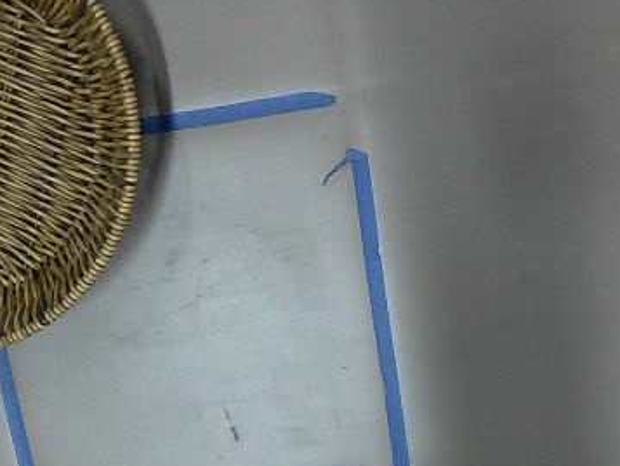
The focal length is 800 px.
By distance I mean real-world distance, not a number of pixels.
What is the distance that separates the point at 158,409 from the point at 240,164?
16.0 centimetres

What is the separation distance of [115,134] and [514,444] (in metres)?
0.298

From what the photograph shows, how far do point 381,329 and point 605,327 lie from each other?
133 millimetres

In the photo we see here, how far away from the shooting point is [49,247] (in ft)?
1.592

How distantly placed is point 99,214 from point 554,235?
0.863 ft

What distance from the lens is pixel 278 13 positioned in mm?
463

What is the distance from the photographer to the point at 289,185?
1.555 ft

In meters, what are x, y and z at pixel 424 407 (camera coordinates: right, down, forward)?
(0.070, 0.107, 0.482)

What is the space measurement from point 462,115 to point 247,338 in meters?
0.183

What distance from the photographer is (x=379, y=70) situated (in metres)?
0.462

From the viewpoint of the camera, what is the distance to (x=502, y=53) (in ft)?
1.489

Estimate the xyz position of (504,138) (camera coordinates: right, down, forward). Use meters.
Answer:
(0.111, -0.054, 0.459)

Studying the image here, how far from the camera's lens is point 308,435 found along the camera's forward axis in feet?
1.611

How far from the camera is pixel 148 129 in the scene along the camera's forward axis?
477 mm

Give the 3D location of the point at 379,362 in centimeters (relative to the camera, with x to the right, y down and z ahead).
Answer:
(4.2, 7.8, 48.2)

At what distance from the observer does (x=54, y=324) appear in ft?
1.630

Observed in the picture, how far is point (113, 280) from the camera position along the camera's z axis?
0.490m

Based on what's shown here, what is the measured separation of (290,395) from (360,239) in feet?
0.347
